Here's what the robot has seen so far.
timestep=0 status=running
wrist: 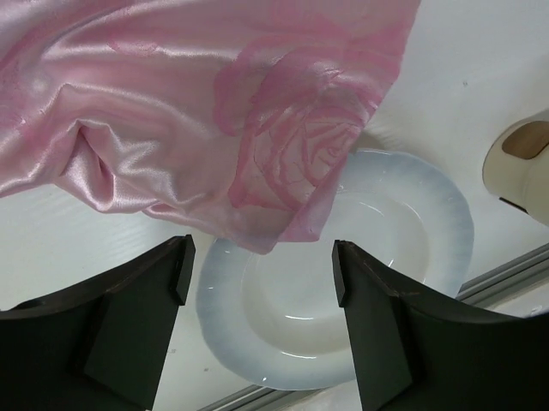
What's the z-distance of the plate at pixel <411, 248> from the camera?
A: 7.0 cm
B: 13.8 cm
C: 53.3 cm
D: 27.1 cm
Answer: D
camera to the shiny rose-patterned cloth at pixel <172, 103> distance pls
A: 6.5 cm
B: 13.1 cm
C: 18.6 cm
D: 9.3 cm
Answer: C
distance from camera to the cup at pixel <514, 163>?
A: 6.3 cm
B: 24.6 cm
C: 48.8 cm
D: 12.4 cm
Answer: B
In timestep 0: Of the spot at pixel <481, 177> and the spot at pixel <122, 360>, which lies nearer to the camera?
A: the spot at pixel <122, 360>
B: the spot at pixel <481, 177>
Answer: A
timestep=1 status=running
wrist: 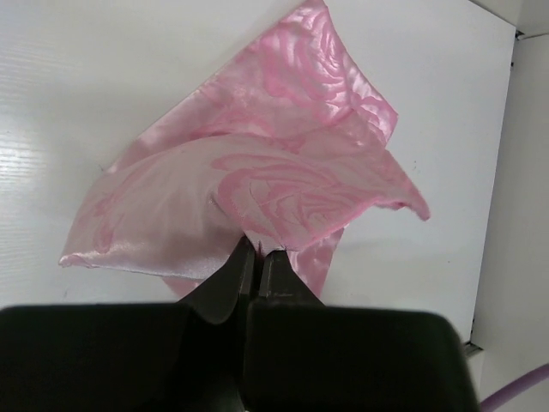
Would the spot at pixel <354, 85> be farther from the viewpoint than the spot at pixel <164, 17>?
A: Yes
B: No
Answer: A
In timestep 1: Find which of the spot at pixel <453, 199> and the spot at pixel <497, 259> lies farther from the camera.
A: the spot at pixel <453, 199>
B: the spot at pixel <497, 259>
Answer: B
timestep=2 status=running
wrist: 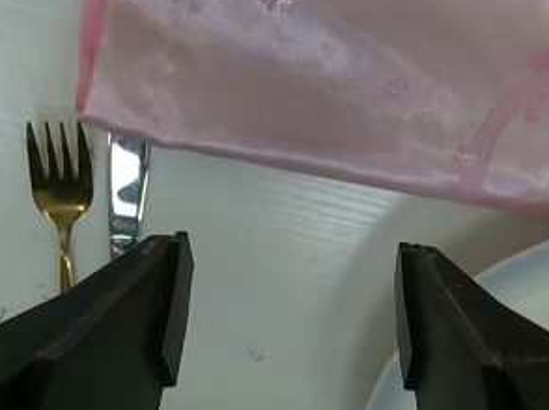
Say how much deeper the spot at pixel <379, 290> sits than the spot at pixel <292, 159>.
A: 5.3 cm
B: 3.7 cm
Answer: A
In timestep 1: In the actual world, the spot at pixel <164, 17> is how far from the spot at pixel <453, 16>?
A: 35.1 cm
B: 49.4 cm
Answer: B
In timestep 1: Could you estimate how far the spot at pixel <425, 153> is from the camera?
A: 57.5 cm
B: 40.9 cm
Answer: A
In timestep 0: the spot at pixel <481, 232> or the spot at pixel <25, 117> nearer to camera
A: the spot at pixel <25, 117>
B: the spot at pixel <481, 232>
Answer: A
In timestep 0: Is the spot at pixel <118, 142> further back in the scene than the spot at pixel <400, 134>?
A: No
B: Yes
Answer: A
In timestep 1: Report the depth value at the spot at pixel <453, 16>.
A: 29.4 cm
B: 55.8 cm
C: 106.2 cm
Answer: B
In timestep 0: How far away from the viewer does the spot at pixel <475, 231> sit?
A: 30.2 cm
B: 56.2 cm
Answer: A
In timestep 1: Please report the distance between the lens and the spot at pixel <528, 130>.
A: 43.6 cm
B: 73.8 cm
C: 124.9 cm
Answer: B
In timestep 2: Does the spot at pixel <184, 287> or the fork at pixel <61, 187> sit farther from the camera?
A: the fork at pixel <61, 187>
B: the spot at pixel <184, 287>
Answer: A
